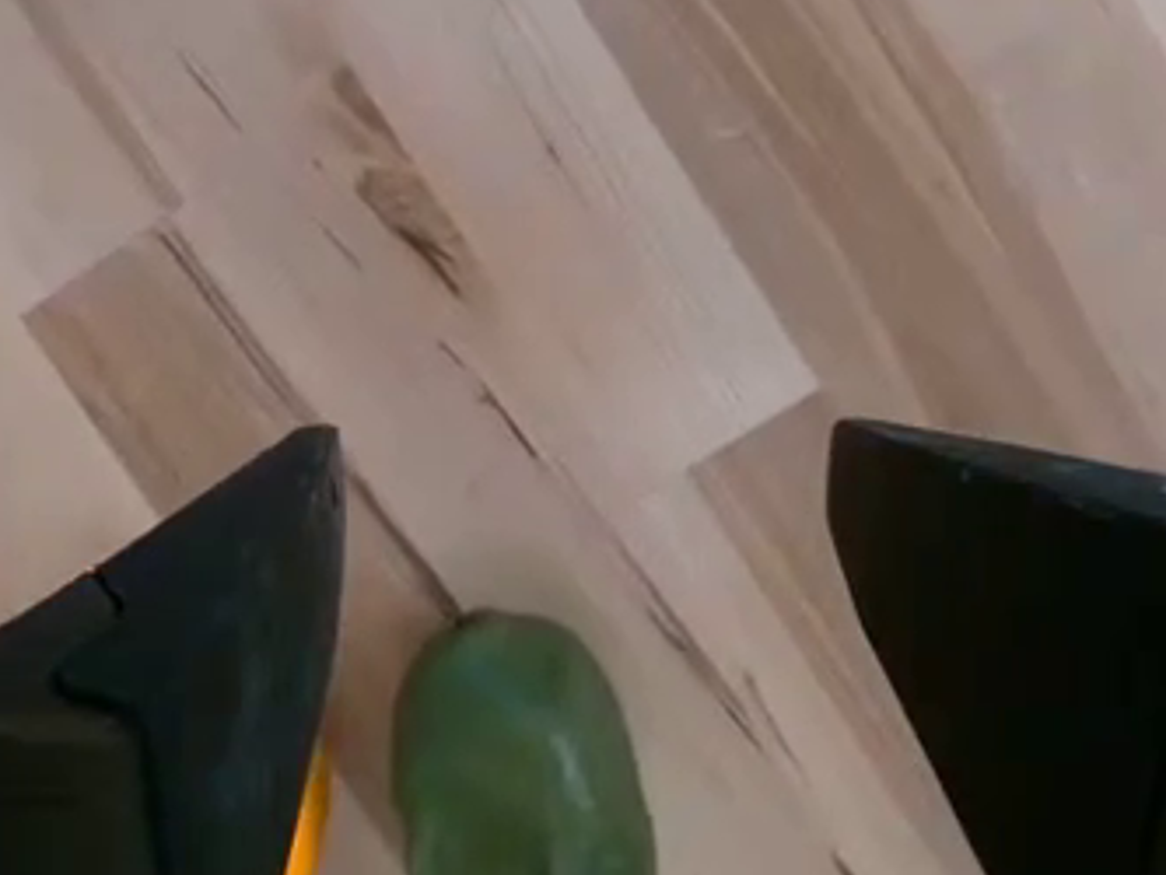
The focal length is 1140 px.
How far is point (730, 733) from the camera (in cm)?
23.8
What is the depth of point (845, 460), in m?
0.10
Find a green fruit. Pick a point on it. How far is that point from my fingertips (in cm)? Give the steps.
Where the fingertips would meet: at (599, 471), depth: about 10.9 cm
Green fruit: at (516, 761), depth: about 20.1 cm
Ahead = object depth - fingertip depth = 20.1 - 10.9 = 9.2 cm
Right of the fingertips: about -0.6 cm
Down from the fingertips: about 6.7 cm
Distance = sqrt(ahead^2 + right^2 + down^2) = sqrt(9.2^2 + (-0.6)^2 + 6.7^2) = 11.4 cm
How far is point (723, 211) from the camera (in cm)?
22.5
